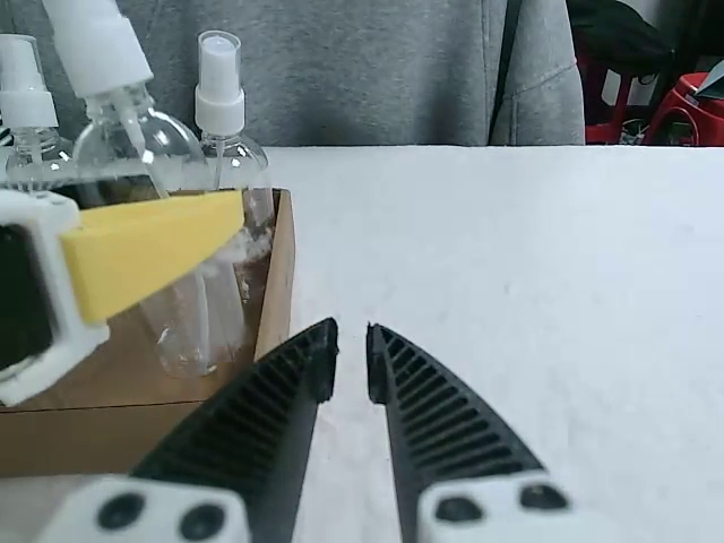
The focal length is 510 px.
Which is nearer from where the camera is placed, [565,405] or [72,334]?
[72,334]

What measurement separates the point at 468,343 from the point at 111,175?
0.695 ft

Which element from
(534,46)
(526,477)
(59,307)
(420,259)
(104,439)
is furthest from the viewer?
(534,46)

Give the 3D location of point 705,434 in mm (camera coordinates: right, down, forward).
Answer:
(168, 83, 261)

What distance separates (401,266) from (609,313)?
0.462 feet

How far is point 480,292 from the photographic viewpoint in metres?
0.34

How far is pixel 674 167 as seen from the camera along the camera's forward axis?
50.2 centimetres

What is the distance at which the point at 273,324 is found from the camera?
249 mm

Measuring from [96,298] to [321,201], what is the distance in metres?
0.32

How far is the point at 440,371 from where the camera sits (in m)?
0.12

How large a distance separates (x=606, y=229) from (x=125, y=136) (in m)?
0.36

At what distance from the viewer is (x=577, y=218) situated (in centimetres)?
42.3

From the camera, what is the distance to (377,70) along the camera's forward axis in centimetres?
48.2

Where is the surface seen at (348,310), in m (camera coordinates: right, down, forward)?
(-0.018, 0.025, 0.326)

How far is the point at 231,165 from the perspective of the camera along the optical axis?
269 millimetres

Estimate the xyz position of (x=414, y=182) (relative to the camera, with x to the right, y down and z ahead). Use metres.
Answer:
(0.034, -0.081, 0.463)

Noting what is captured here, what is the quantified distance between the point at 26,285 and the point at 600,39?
1.68 m

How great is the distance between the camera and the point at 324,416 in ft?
0.85

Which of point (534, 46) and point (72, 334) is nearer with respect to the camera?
point (72, 334)

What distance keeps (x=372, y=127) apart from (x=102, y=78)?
0.39 meters

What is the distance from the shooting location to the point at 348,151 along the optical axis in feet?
1.68

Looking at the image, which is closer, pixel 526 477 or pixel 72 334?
pixel 526 477

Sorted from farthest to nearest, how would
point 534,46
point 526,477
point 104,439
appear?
point 534,46, point 104,439, point 526,477
